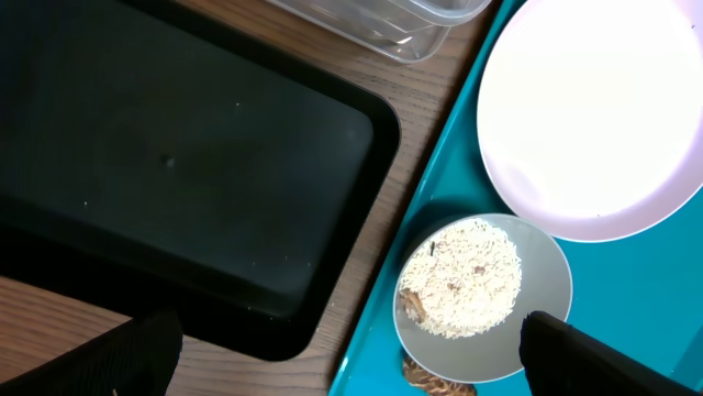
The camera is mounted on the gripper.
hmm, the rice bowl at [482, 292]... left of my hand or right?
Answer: Pretty sure it's right.
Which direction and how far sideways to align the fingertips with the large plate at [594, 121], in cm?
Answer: 17.5 cm to the right to line up with the large plate at [594, 121].
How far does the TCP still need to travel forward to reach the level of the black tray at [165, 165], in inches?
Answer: Looks like 6.2 in.
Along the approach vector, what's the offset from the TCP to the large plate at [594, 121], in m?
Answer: Around 0.184 m to go.
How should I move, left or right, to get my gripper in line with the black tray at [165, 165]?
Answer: Left, I think.
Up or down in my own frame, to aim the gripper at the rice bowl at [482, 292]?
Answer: To aim directly at the rice bowl at [482, 292], the end effector must shift, in its own frame, down.
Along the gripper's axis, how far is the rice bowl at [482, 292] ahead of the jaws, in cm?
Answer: 13.5 cm forward.
